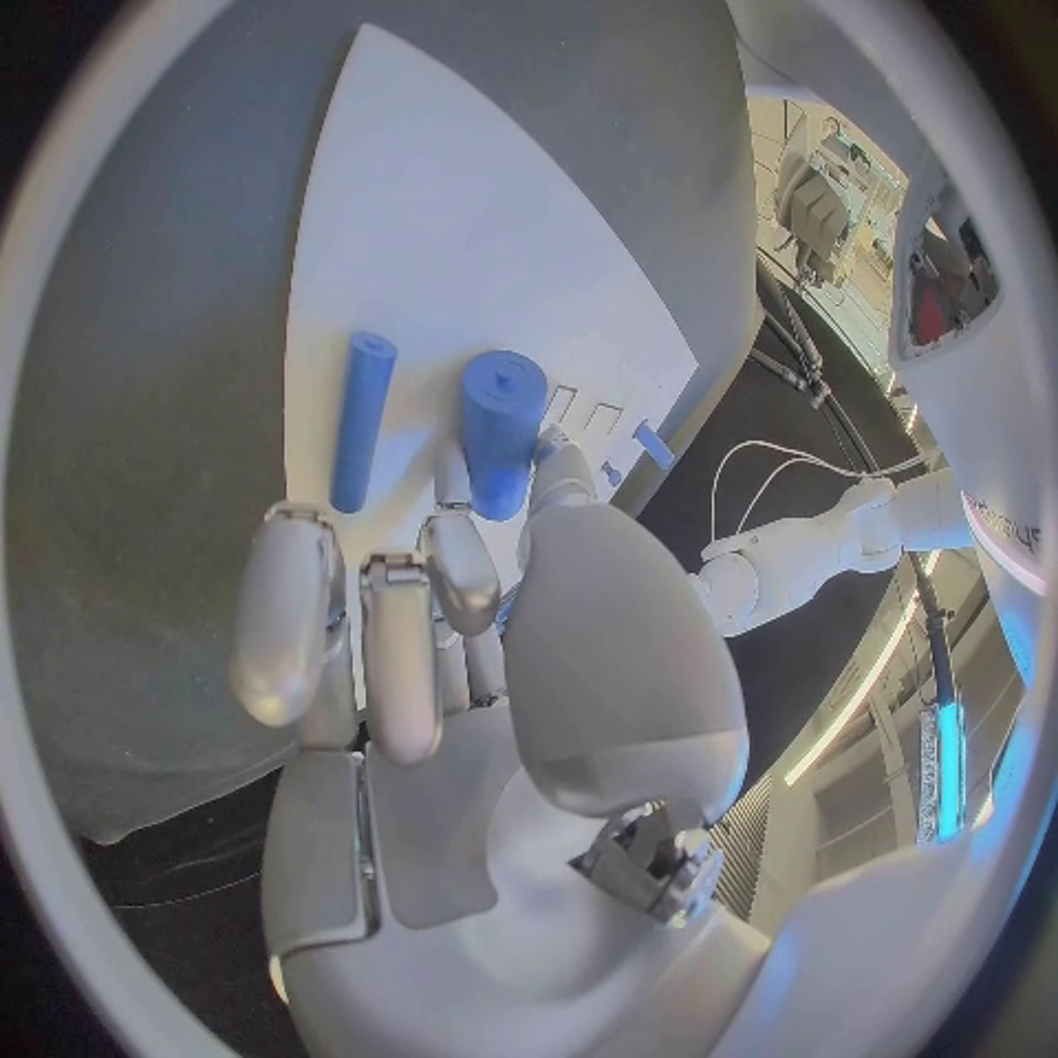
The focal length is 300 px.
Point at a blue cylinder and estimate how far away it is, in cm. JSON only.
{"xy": [369, 373], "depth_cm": 7.3}
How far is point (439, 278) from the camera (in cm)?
8.1
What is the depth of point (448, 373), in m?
0.108
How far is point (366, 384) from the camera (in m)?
0.074
